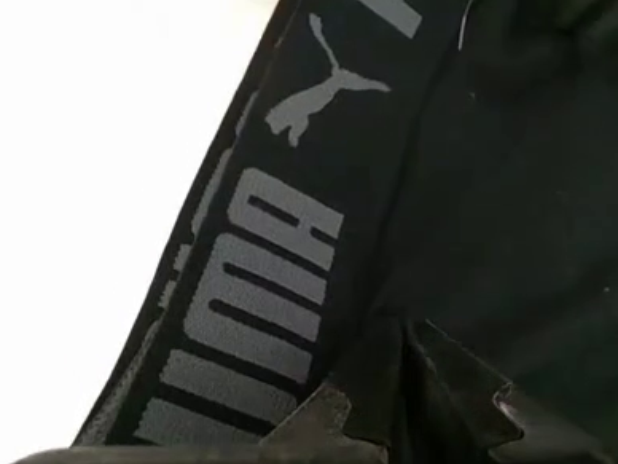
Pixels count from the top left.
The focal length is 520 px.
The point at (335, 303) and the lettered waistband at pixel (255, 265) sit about 2.0 cm from each other.
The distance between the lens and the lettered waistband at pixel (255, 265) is 10.9 cm.
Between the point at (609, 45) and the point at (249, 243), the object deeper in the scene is the point at (609, 45).
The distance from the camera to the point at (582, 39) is 14.6 cm.
